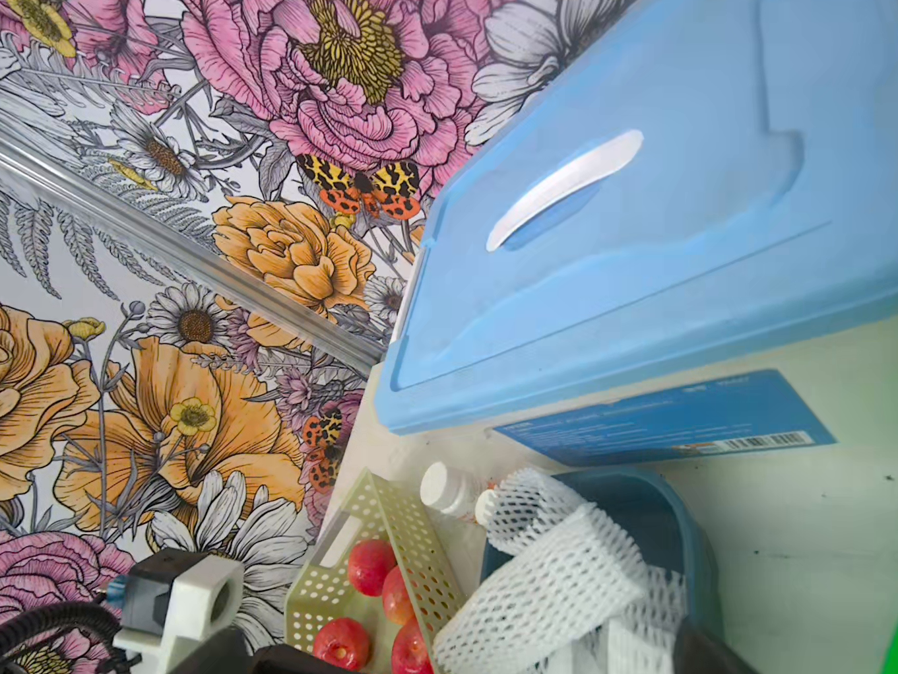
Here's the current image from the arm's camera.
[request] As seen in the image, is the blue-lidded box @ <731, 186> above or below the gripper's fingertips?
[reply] above
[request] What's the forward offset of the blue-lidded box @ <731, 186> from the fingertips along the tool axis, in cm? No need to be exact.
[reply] 12 cm
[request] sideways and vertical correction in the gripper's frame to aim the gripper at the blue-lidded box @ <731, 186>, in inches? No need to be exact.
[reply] right by 4 in / up by 3 in
